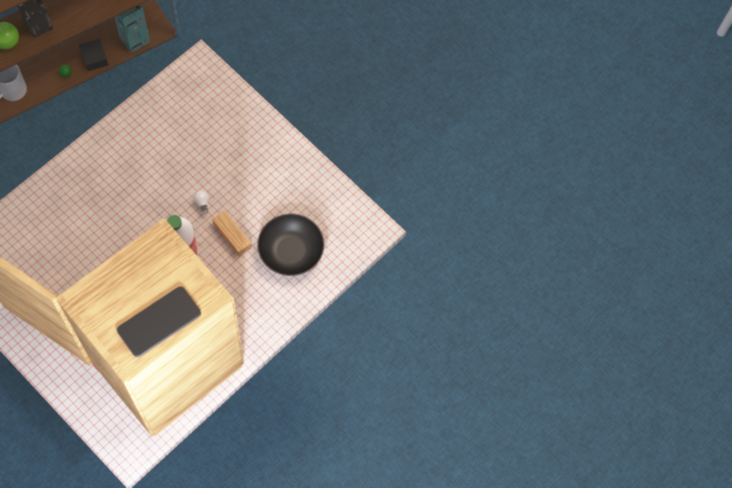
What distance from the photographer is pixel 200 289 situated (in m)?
2.304

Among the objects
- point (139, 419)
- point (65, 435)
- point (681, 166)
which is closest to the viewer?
point (139, 419)

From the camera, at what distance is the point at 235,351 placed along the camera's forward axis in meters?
2.566

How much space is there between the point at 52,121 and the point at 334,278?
149.4 cm

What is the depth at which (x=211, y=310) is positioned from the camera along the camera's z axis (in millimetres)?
2290

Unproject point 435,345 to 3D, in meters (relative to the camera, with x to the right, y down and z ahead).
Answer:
(0.201, 0.295, 3.672)

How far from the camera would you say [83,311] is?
2.279m

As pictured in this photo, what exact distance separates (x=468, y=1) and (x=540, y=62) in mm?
317

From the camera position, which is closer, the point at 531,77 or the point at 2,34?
the point at 2,34

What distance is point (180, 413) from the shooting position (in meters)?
2.633

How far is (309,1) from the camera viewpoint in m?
4.082

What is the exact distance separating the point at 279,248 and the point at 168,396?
18.64 inches

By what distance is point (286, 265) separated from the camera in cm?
278.0

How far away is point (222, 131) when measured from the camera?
289.9cm

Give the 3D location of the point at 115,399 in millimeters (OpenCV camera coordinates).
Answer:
(-528, 329, 2656)

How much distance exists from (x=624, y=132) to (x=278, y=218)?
1569 mm

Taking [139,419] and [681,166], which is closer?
[139,419]
